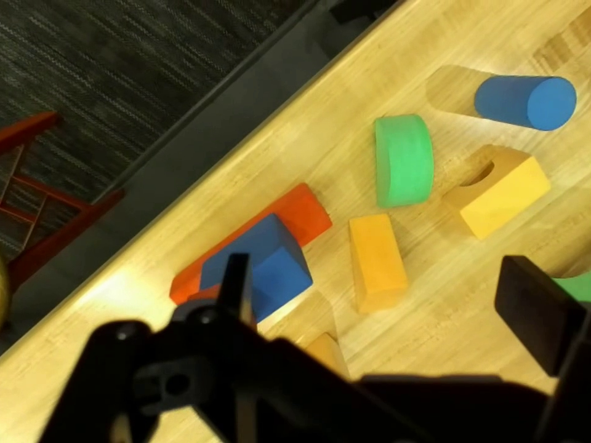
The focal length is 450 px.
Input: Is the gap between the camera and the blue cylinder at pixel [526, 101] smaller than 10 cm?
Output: No
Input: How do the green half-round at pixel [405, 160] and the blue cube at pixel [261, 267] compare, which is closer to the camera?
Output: The blue cube
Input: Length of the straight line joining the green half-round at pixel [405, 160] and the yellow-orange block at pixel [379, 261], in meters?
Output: 0.092 m
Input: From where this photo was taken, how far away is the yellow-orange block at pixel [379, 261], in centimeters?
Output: 39.8 cm
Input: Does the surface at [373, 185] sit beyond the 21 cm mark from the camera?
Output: Yes
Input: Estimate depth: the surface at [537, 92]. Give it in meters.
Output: 0.318 m
